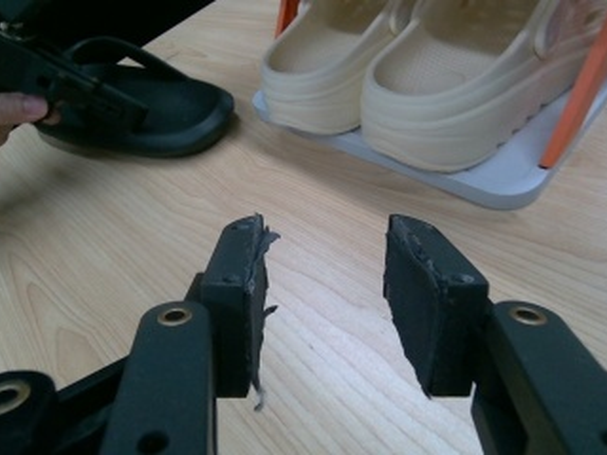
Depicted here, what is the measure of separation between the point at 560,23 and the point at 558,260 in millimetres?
131

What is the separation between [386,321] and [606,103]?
0.691ft

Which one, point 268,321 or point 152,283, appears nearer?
point 268,321

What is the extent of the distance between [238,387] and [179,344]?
0.067 feet

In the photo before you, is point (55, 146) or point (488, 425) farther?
point (55, 146)

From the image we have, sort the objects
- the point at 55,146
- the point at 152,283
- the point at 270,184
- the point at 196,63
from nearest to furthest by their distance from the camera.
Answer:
the point at 152,283 → the point at 270,184 → the point at 55,146 → the point at 196,63

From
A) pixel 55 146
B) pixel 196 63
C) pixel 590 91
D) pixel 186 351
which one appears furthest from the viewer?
pixel 196 63

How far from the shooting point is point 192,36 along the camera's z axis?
516mm

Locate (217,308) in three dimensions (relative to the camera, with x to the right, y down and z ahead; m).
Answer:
(-0.015, 0.014, 0.074)

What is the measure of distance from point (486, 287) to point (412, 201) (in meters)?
0.193

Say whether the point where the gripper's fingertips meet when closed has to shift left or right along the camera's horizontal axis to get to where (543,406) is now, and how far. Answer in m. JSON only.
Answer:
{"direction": "right", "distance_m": 0.024}

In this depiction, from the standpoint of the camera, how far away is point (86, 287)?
279 millimetres

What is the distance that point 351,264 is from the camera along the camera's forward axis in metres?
0.241

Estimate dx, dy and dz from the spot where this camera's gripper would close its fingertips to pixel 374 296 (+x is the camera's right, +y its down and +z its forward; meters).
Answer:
(0.032, 0.031, 0.111)

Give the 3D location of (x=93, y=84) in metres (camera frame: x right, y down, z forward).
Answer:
(-0.164, -0.112, 0.317)

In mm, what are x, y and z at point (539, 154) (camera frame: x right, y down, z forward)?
(139, -43, 246)

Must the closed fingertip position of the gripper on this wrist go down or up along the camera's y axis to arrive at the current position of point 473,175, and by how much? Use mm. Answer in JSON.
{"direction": "up", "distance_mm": 37}

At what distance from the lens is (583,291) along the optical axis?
0.200 metres

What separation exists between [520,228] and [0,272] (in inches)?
14.34

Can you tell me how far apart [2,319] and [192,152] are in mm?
185

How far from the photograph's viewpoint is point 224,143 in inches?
13.78

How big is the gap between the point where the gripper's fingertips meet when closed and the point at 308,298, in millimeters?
125

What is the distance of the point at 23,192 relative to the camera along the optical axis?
376 millimetres

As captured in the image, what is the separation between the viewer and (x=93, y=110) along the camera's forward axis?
1.048 feet

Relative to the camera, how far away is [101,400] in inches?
2.51

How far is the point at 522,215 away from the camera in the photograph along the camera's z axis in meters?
0.236
